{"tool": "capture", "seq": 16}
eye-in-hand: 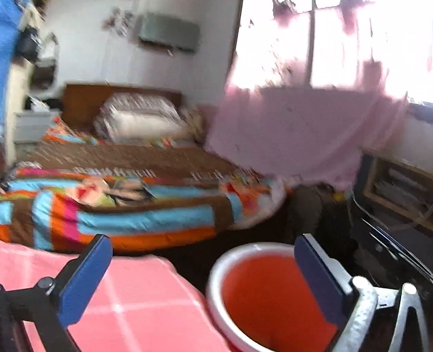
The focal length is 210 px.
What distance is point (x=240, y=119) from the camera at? 159.1cm.
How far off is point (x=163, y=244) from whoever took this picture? 54.6cm.
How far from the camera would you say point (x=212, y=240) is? 63.3cm.
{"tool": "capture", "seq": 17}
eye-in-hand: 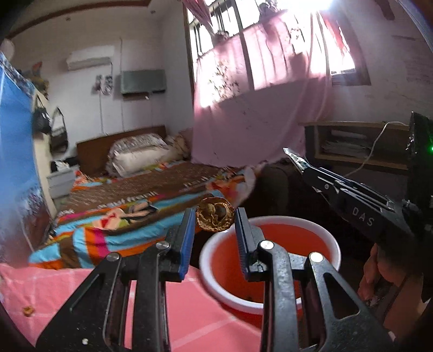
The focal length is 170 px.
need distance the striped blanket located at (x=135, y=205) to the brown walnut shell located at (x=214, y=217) 78.5cm.
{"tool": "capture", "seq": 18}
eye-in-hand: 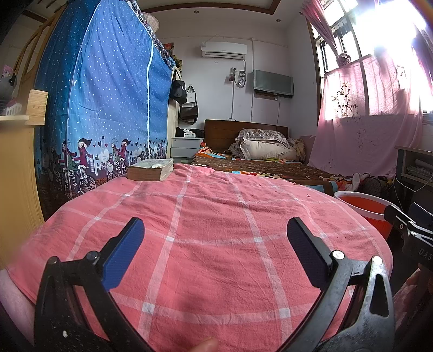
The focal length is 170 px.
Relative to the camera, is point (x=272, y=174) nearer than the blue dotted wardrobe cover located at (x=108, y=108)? No.
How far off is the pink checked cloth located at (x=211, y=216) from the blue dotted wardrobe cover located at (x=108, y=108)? 82.1cm.
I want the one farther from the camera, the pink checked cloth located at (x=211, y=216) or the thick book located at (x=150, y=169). The thick book.
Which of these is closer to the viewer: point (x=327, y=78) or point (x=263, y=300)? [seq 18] Point (x=263, y=300).
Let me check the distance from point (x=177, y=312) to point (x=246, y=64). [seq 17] 145.5cm.
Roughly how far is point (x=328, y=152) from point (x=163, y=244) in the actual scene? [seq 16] 89.6cm.
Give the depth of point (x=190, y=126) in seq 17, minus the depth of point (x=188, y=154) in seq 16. 46.8cm.
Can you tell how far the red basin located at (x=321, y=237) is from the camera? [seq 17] 28.0cm.
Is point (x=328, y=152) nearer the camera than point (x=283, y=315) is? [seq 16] No.
